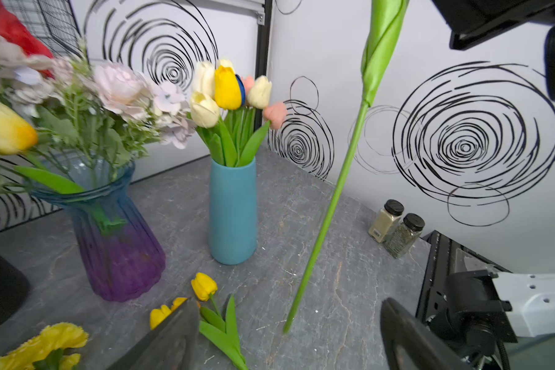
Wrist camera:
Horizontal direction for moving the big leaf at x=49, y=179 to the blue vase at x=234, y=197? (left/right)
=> Right
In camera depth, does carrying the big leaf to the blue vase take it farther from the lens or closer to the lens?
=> Farther
